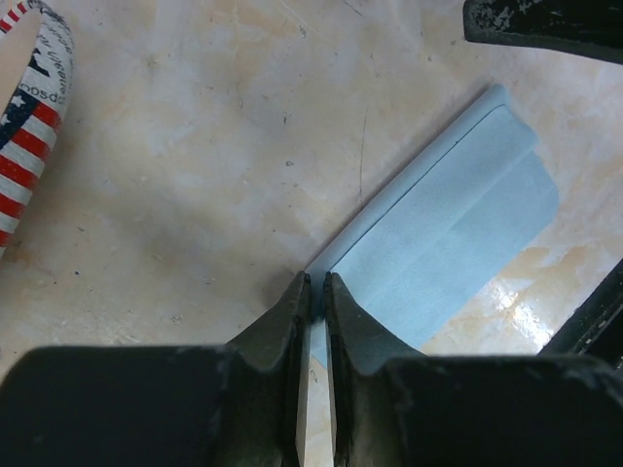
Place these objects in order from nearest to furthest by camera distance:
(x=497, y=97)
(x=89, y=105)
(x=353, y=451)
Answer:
(x=353, y=451)
(x=89, y=105)
(x=497, y=97)

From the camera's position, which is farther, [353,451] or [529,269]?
[529,269]

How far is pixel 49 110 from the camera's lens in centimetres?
9.0

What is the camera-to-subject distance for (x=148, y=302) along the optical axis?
5.85 inches

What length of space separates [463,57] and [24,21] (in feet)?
0.514

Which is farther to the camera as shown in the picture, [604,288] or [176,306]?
[604,288]

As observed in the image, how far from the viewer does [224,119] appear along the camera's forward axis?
14.4 cm

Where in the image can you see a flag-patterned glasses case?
(34, 118)

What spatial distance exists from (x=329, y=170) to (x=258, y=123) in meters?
0.034

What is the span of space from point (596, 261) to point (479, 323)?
0.070 meters

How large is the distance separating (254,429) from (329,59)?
13.6cm

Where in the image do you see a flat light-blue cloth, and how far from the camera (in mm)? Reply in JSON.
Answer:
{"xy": [448, 233], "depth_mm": 168}

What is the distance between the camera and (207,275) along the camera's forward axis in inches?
5.97

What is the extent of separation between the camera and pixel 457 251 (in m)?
0.171

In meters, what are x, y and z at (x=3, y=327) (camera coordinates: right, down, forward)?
(-0.116, 0.035, 0.139)

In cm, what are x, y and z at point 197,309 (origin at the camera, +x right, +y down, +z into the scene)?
(-4.8, 3.1, 15.3)

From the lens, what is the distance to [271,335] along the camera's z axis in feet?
0.286

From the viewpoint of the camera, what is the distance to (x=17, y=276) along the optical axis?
0.137m

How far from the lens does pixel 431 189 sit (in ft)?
0.534
